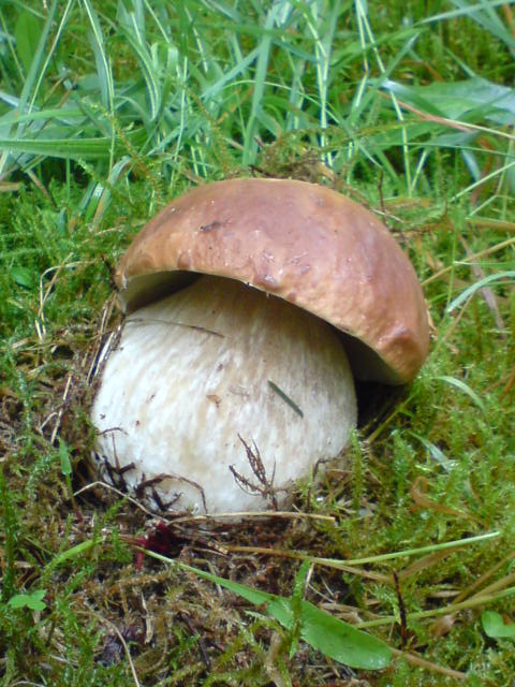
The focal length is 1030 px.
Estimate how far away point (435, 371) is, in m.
0.38
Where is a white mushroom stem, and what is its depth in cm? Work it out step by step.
Pixel: (221, 397)
Edge pixels: (97, 425), (350, 371)
Apparent span = √((350 − 97)² + (425 − 371)²) = 259 px
Real span ≈ 8.9 cm
Distance = focal length × real span / apparent span = 1030 × 8.9 / 259 = 35.4 cm
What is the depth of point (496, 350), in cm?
40.7
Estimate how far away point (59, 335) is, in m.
0.40
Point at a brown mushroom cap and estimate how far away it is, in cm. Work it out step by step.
Pixel: (292, 263)
Edge pixels: (157, 216), (425, 310)
Apparent span = √((425 − 157)² + (310 − 216)²) = 284 px
Real span ≈ 8.9 cm
Distance = focal length × real span / apparent span = 1030 × 8.9 / 284 = 32.3 cm
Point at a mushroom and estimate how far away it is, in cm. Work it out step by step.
Pixel: (249, 340)
Edge pixels: (133, 488), (362, 208)
Apparent span = √((362 − 133)² + (488 − 208)²) = 362 px
Real span ≈ 12.1 cm
Distance = focal length × real span / apparent span = 1030 × 12.1 / 362 = 34.4 cm
